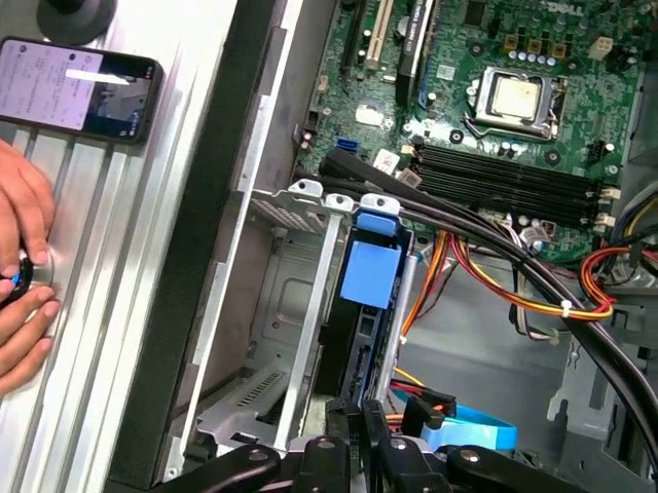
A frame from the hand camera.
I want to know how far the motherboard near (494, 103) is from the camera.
Approx. 32 centimetres
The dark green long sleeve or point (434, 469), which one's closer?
I can't see the dark green long sleeve here.
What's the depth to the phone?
Approx. 37 centimetres
